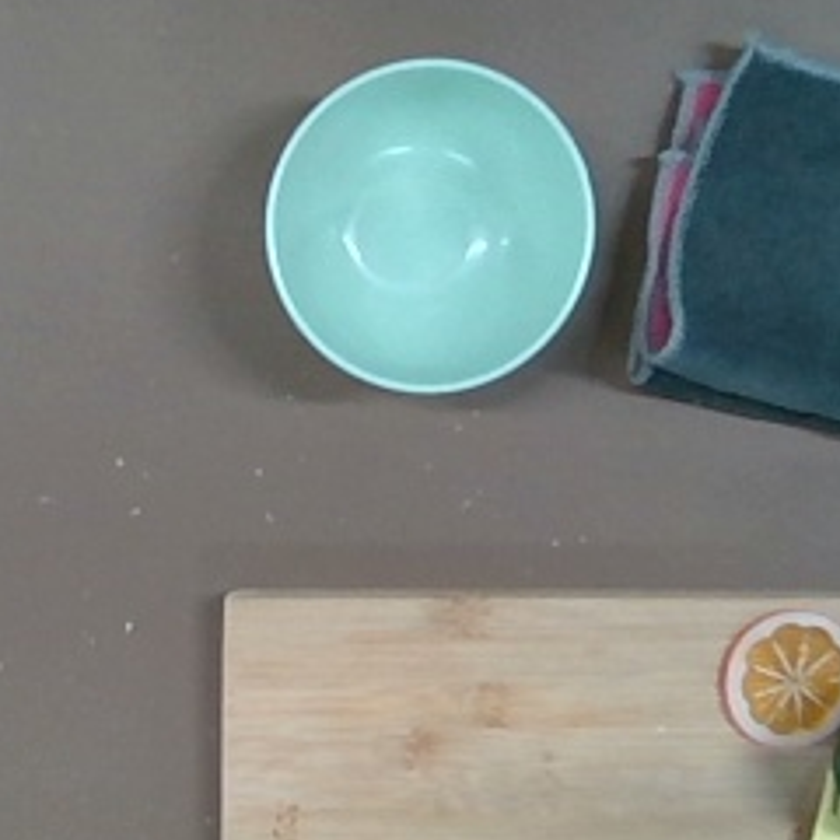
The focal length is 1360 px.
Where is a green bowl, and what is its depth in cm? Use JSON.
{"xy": [428, 197], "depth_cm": 52.9}
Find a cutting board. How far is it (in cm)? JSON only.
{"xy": [467, 775], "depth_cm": 56.1}
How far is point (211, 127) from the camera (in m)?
0.54
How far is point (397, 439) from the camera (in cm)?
55.7
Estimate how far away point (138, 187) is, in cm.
54.2
